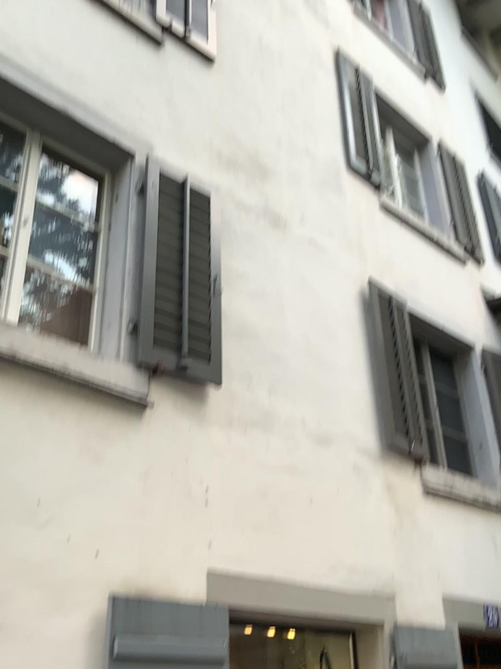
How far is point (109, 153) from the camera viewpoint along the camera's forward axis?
14.0ft

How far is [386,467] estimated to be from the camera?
16.4 feet

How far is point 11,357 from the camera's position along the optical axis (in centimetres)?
316

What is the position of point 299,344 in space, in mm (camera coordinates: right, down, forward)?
(332, 65, 4841)

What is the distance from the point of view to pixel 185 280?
13.6 feet

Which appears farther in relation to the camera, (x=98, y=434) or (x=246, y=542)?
(x=246, y=542)

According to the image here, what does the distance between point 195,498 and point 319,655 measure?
1.52 meters

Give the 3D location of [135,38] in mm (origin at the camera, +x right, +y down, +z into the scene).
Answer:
(-753, -1935, 4712)

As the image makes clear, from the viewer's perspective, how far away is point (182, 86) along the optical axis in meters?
4.92

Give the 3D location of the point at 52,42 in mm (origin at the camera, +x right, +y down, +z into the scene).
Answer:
(-1138, -1673, 4104)

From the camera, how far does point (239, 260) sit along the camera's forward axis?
4.66 metres

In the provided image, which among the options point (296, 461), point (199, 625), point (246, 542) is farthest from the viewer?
point (296, 461)

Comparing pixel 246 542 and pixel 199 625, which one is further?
pixel 246 542

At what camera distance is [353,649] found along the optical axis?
4434 millimetres

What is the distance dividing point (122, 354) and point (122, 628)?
134 centimetres

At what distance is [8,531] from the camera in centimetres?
287

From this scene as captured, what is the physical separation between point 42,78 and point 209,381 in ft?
6.24

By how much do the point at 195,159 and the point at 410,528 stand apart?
9.37 feet

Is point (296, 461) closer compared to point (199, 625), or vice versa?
point (199, 625)

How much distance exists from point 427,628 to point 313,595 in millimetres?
976

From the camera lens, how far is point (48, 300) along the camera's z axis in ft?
12.5

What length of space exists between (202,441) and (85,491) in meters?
0.83

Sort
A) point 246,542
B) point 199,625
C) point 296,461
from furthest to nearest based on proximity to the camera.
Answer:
point 296,461 > point 246,542 > point 199,625
